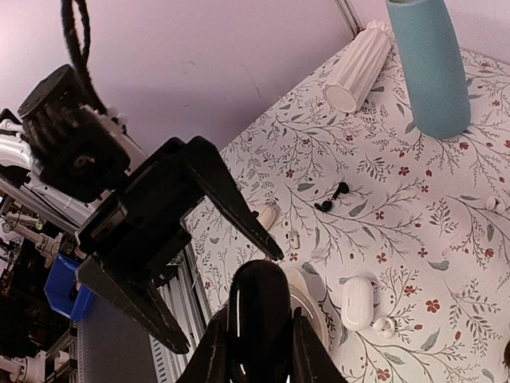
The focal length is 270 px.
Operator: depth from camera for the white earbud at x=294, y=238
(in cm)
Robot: About 41.1 cm
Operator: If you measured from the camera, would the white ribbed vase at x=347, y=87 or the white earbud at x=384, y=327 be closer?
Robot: The white earbud
